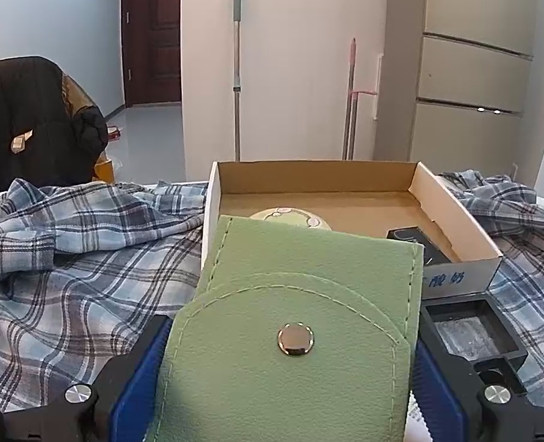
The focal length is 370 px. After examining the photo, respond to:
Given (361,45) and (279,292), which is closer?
(279,292)

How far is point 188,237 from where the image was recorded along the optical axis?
1.150 ft

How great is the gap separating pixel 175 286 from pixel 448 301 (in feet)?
0.695

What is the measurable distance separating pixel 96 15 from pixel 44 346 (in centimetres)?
384.5

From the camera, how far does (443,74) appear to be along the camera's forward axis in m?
1.169

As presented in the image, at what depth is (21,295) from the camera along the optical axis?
0.855ft

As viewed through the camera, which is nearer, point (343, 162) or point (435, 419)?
point (435, 419)

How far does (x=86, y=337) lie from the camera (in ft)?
0.732

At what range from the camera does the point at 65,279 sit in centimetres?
26.2

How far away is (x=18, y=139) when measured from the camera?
1.142 metres

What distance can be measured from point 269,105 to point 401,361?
1684mm

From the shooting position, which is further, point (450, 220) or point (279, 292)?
point (450, 220)

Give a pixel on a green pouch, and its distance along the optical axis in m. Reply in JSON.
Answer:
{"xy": [288, 368], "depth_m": 0.093}

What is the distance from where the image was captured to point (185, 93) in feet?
5.370

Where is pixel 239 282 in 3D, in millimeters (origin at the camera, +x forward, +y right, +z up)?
(109, -10, -18)

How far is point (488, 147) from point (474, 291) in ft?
4.288

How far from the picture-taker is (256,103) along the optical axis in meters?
1.667

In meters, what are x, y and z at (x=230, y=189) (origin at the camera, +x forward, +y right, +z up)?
(0.407, -0.047, 0.035)
